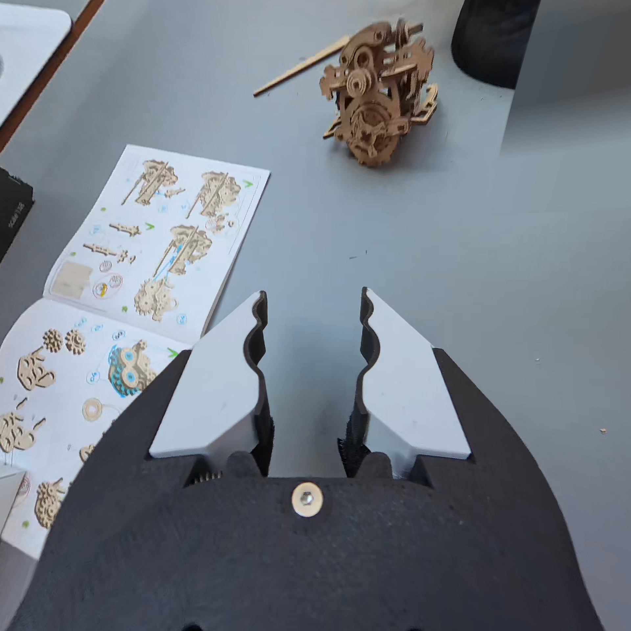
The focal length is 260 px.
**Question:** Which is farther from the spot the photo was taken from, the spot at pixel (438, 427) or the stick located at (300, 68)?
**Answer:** the stick located at (300, 68)

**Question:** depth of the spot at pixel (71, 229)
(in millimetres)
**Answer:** 225 millimetres

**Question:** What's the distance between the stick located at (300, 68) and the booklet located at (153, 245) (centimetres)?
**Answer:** 20.7 centimetres

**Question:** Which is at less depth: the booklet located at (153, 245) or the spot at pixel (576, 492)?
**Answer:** the spot at pixel (576, 492)

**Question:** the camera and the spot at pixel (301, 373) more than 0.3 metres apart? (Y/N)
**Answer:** N

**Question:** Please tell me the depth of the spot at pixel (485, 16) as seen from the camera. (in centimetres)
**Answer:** 21.3 centimetres

